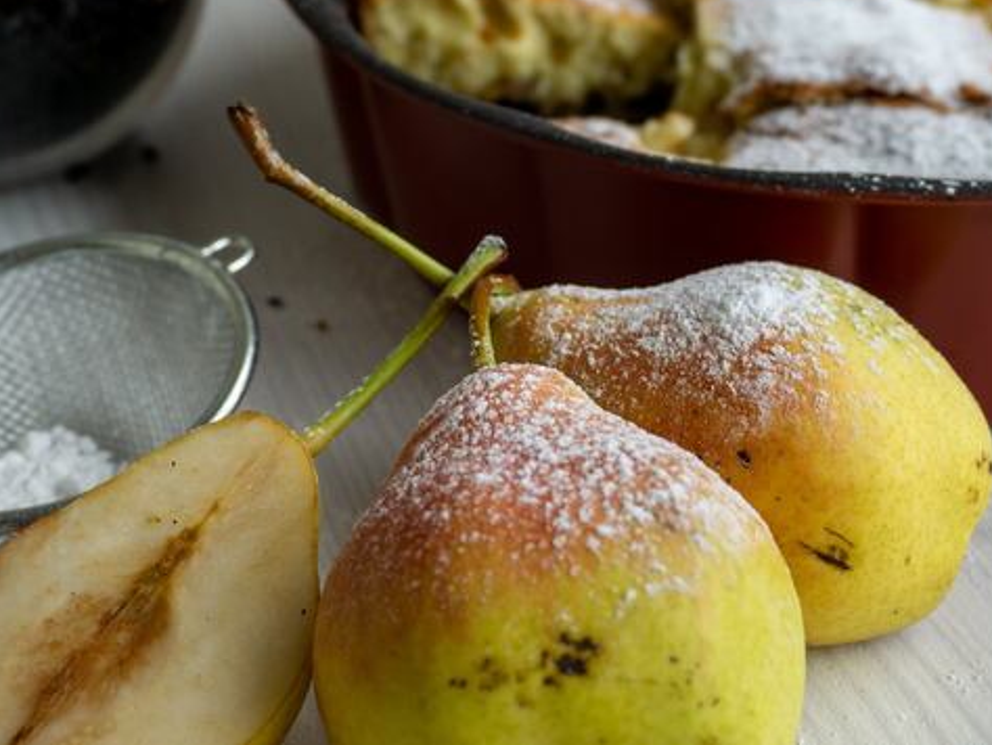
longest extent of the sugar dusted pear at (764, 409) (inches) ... 4.6
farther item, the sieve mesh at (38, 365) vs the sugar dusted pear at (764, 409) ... sieve mesh
